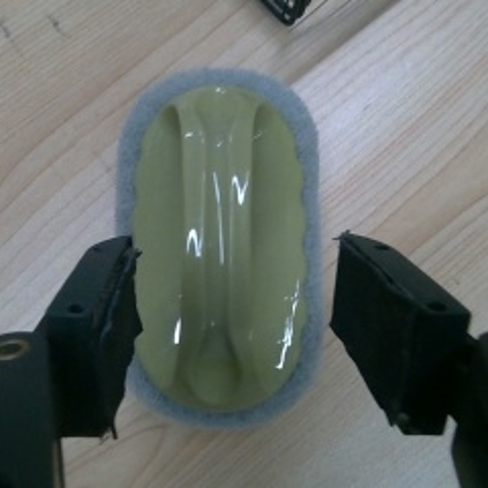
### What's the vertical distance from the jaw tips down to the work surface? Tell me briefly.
I'd estimate 69 millimetres.

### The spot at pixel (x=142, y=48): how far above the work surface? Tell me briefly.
It's 0 millimetres up.

